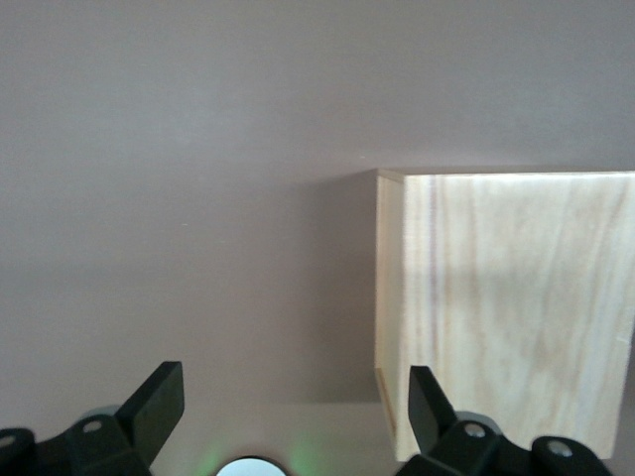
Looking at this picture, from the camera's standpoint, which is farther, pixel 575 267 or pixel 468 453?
pixel 575 267

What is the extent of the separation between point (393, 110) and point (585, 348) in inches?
15.68

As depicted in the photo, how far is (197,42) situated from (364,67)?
9.69 inches

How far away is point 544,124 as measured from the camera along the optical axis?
1.902 ft

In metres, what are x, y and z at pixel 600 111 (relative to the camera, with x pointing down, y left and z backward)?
(-0.198, -0.424, -0.576)

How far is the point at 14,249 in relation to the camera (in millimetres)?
625

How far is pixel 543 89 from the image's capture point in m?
0.569

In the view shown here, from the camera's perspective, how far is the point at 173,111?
57.7 centimetres

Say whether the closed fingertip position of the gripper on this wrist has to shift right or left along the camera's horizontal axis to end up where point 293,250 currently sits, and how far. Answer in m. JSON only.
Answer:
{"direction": "left", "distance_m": 0.034}

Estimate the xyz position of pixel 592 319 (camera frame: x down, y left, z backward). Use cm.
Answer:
(8.6, -30.1, -42.2)

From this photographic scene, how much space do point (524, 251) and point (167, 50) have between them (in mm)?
550

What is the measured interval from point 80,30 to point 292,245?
0.440 metres

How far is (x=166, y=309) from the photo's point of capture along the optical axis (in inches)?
25.45

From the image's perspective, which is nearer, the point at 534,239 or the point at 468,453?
the point at 468,453

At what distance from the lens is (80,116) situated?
1.902 ft

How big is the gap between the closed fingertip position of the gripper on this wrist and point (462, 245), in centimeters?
29.4

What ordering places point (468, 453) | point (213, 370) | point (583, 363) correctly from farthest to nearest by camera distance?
1. point (213, 370)
2. point (583, 363)
3. point (468, 453)

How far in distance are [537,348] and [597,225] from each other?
148 mm

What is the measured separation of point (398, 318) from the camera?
1.437 ft

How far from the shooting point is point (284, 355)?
2.174 feet

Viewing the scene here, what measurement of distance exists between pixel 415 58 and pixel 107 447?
23.41 inches

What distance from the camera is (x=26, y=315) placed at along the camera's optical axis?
65.0cm

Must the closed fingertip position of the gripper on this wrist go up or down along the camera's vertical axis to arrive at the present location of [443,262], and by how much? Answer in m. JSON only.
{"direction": "up", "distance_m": 0.041}

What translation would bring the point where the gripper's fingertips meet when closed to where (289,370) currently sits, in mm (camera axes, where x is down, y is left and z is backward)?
(161, 44, -505)

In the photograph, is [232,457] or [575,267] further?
[232,457]

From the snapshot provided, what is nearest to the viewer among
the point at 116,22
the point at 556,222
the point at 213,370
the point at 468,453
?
the point at 468,453

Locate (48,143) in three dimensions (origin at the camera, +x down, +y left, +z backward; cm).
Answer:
(-15.3, 42.1, -58.9)
